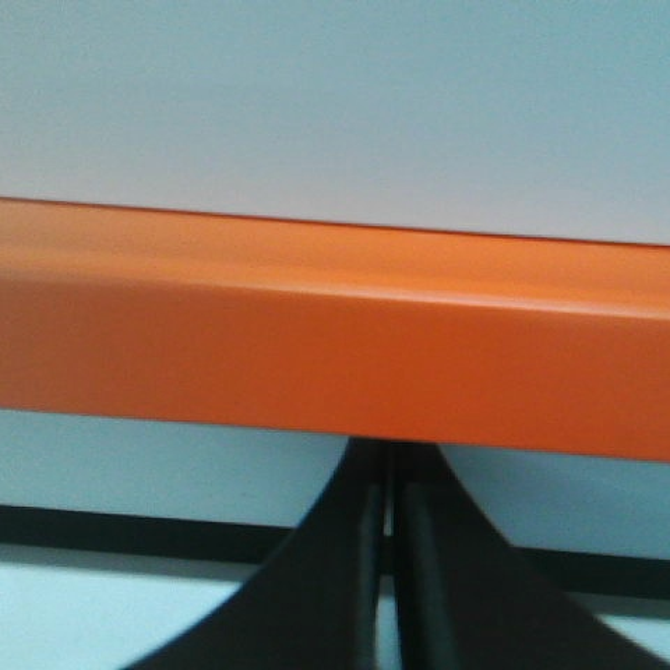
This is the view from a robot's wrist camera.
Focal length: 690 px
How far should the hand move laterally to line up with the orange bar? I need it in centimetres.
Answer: right by 2.0 cm
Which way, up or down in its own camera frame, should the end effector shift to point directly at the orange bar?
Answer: up
